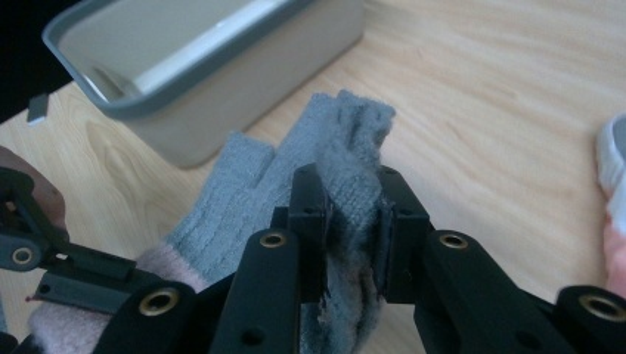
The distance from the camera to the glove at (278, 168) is 0.140 meters.
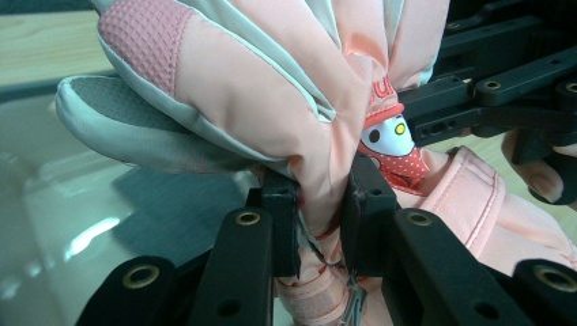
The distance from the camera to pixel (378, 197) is 0.073 meters.
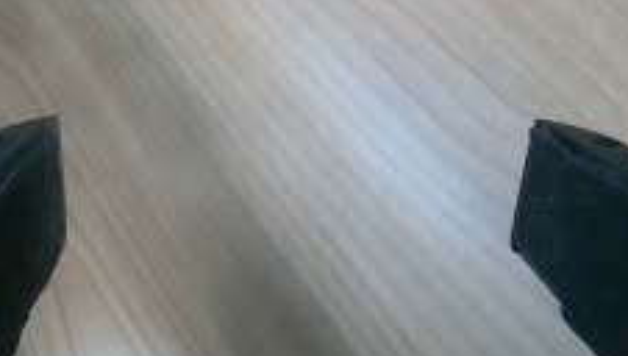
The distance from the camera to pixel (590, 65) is 0.180 meters.
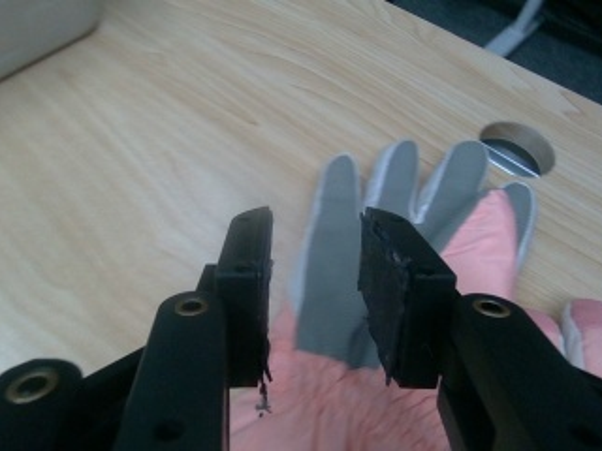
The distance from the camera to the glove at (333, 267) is 0.184 meters.
